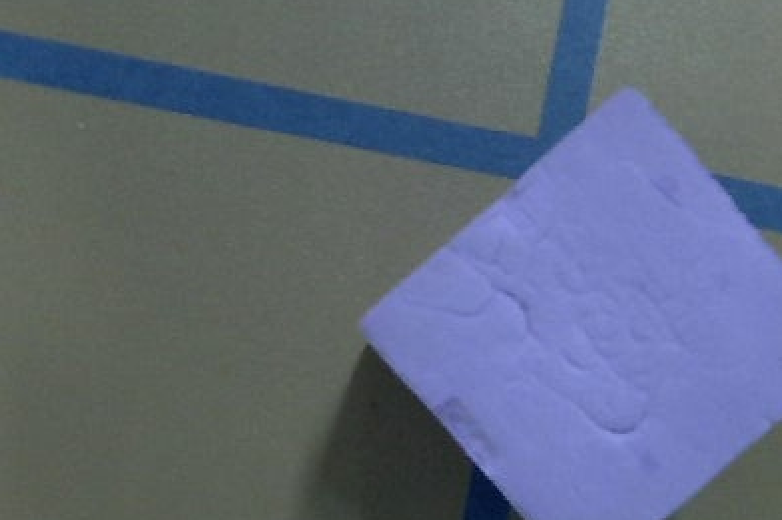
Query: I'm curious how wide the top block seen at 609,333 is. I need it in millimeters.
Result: ~60 mm
